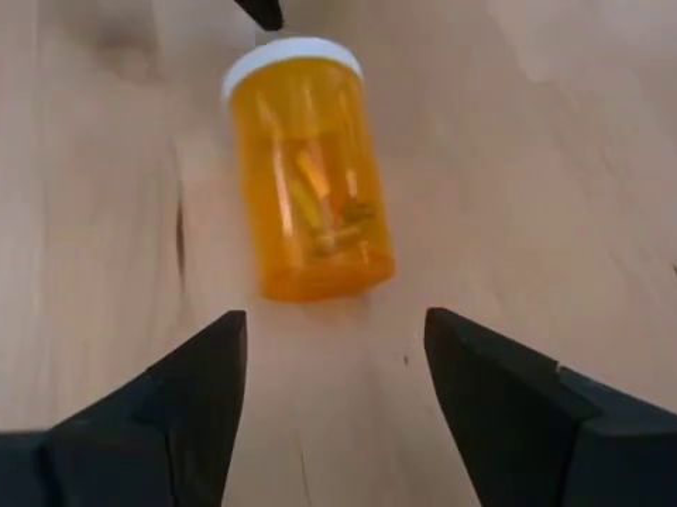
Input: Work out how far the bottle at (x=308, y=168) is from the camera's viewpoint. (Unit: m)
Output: 0.121 m.
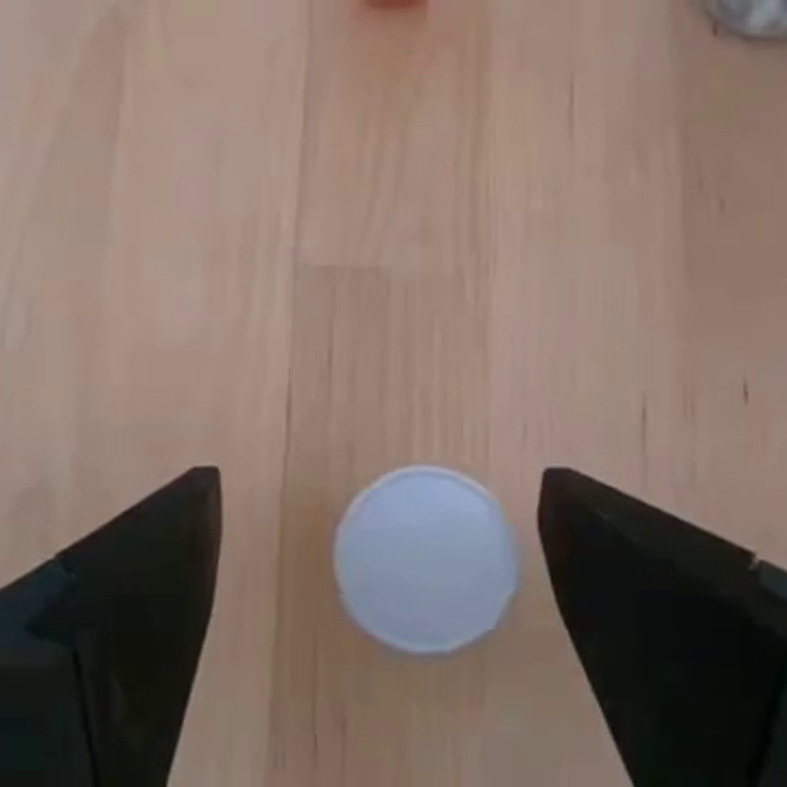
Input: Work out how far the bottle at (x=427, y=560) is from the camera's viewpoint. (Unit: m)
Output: 0.098 m.
